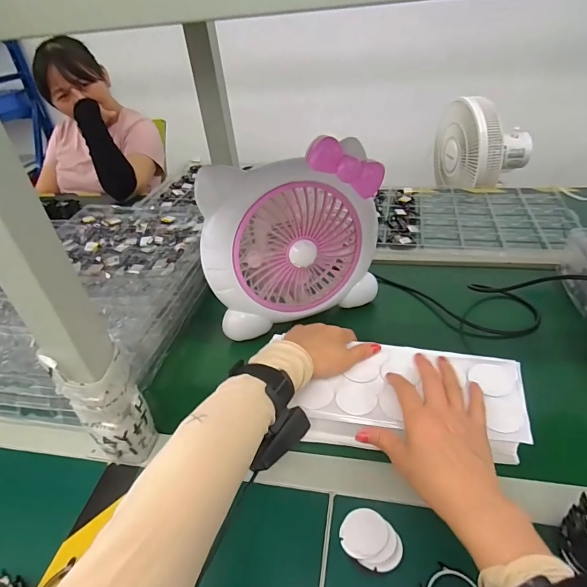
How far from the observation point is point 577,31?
48.51 inches

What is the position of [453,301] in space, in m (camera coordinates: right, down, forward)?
(0.271, 0.014, 0.666)

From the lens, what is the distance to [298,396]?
421 mm

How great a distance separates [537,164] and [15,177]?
5.594 ft

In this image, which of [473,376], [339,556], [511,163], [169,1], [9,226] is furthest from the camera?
[511,163]

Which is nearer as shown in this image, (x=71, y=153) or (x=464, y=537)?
(x=464, y=537)

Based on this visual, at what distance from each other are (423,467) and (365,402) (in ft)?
0.343

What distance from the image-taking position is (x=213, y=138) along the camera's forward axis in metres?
0.656

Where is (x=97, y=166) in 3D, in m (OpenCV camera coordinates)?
(-0.517, -0.336, 1.042)

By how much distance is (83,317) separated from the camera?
1.140ft

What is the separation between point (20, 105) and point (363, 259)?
2.091 metres

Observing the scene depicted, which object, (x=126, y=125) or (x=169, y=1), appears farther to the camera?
(x=126, y=125)

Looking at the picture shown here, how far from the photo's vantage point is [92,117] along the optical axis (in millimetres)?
1004

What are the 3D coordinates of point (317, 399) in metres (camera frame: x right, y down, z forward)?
(0.026, 0.113, 0.421)

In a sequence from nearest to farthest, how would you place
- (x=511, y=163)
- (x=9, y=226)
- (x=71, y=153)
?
1. (x=9, y=226)
2. (x=511, y=163)
3. (x=71, y=153)

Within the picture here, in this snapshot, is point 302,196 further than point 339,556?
Yes

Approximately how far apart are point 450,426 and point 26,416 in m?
0.486

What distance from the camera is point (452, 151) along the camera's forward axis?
1117 millimetres

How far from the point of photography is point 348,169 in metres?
0.525

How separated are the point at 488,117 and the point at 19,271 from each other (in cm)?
107.6

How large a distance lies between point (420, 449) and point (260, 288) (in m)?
0.301

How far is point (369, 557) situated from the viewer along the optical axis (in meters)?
0.345

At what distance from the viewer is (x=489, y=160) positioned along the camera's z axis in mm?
995
